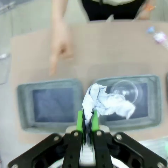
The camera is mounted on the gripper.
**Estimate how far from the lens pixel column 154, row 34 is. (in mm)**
543 millimeters

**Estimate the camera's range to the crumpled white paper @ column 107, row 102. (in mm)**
150 millimeters

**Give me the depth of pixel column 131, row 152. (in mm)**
85 millimeters

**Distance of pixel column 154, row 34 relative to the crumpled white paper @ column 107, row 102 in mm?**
585 millimeters

